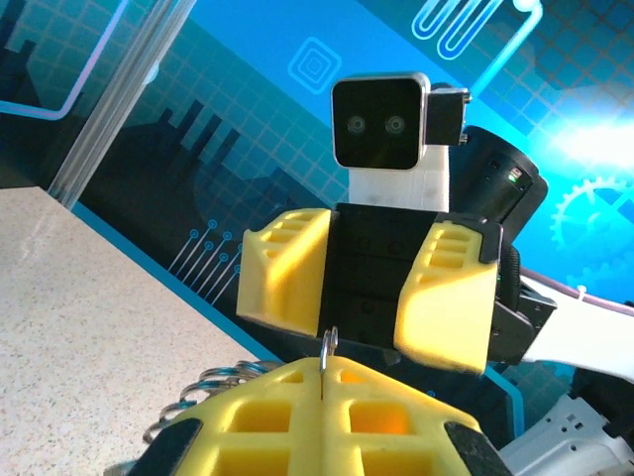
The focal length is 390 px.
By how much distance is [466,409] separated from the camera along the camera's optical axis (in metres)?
0.741

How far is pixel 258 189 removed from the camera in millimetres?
721

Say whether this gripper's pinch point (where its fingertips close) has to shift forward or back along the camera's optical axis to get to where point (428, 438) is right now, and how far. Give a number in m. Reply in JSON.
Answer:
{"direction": "back", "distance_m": 0.035}

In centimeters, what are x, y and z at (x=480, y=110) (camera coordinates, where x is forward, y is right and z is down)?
(64.6, 27.7, -21.4)

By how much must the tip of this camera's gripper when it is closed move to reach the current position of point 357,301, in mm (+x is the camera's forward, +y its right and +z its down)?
(95, 18, -3)

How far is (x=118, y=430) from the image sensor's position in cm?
42.4

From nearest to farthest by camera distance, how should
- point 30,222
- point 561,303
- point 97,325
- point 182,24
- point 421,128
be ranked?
point 421,128 < point 561,303 < point 97,325 < point 30,222 < point 182,24

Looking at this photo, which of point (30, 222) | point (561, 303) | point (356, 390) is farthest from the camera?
point (30, 222)

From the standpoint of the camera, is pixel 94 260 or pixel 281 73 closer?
pixel 94 260

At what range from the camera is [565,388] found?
0.713 metres

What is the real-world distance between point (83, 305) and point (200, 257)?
0.247 m

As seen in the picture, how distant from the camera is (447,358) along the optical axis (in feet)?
0.364

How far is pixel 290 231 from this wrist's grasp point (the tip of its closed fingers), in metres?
0.071

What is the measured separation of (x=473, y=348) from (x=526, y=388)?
29.32 inches

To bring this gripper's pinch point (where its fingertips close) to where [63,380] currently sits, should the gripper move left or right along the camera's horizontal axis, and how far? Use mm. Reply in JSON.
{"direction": "left", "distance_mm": 287}

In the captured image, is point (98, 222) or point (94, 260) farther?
point (98, 222)

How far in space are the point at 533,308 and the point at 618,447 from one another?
0.769ft

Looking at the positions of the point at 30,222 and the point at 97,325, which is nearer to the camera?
the point at 97,325

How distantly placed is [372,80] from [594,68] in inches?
25.41

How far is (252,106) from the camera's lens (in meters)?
0.695

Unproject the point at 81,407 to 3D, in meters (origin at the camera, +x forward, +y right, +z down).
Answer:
(0.420, -0.259, 0.187)

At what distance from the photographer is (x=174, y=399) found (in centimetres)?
50.9

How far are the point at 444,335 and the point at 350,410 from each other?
5.1 cm

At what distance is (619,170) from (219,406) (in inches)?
30.97

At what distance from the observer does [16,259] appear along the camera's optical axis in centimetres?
53.0

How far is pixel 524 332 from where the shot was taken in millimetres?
256

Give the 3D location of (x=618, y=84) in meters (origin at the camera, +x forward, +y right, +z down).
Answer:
(0.613, 0.484, -0.245)
